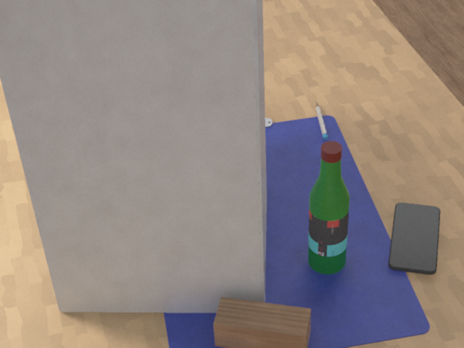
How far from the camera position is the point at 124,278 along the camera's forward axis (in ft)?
4.228

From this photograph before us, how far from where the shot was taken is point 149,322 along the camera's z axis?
4.345 ft

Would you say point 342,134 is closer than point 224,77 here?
No

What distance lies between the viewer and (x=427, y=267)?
1372 mm

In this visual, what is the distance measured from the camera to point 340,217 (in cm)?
130.8

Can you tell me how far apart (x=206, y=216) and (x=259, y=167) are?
11.2 centimetres

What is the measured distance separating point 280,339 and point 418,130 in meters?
0.591

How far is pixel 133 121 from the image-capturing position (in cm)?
110.2

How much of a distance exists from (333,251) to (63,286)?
41.0 centimetres

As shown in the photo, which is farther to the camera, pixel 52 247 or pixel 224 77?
pixel 52 247

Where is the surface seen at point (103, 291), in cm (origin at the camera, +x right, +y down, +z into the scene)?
(-19.2, 17.5, 131.0)

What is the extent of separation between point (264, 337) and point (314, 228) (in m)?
0.189

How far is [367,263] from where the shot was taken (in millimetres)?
1395

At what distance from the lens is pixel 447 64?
3119 millimetres

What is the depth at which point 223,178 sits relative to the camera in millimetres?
1156

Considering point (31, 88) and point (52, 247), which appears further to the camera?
point (52, 247)

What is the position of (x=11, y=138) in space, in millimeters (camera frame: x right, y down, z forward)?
(-422, -67, 1687)

